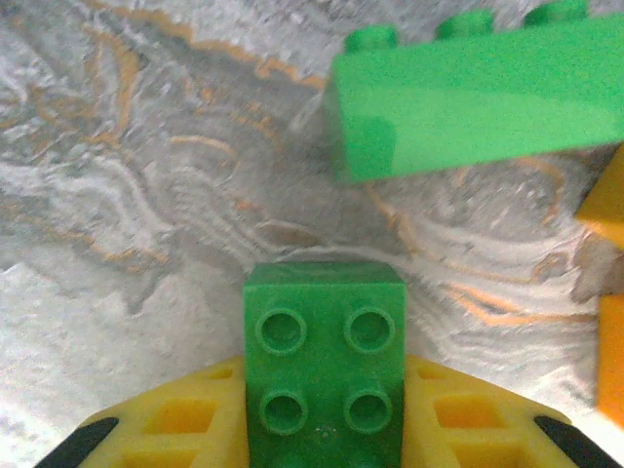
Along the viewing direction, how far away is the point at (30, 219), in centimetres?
~9 cm

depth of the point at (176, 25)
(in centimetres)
~8 cm

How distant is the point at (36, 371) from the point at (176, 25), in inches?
~4 in

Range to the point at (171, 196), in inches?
~4 in

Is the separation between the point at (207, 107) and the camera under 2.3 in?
no

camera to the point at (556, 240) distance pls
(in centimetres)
~9 cm

